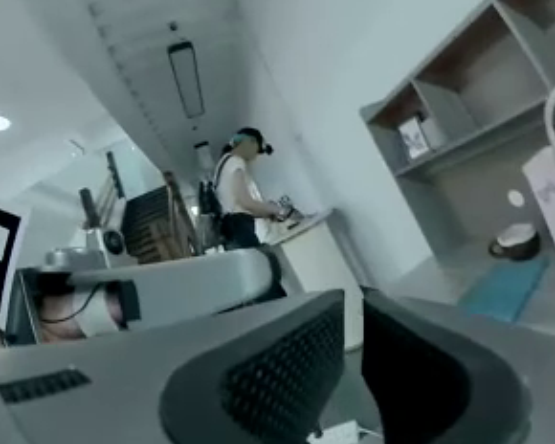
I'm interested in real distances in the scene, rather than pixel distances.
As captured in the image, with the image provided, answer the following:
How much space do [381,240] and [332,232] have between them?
28.6cm

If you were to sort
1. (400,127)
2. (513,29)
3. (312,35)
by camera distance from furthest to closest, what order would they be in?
(312,35)
(400,127)
(513,29)

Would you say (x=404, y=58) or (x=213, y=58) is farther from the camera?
(x=213, y=58)

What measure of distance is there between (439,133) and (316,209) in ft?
5.459

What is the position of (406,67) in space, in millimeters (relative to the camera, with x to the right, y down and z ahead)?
(405, -498, 780)

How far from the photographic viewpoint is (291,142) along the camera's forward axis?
2.173m

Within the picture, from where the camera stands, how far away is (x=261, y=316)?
0.096 m

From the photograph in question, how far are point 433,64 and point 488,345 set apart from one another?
0.728 meters

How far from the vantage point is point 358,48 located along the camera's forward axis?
3.136ft

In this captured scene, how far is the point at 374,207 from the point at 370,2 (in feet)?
3.259

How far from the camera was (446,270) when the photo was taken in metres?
0.786

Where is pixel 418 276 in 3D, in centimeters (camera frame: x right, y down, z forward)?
(44.6, 19.6, 88.2)

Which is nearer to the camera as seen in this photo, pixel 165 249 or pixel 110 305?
pixel 110 305

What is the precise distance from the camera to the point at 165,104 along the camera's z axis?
315.7 centimetres

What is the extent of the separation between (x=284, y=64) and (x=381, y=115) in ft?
3.596

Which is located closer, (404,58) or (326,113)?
(404,58)

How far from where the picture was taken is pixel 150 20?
75.05 inches

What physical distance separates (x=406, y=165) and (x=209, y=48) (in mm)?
2428

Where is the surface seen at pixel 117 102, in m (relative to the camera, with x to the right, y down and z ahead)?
(-1.535, -1.016, 2.509)

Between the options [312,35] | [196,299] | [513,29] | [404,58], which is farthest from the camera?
[312,35]

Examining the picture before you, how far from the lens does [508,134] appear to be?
548 mm

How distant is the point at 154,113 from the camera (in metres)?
3.269

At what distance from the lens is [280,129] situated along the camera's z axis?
229.7 cm
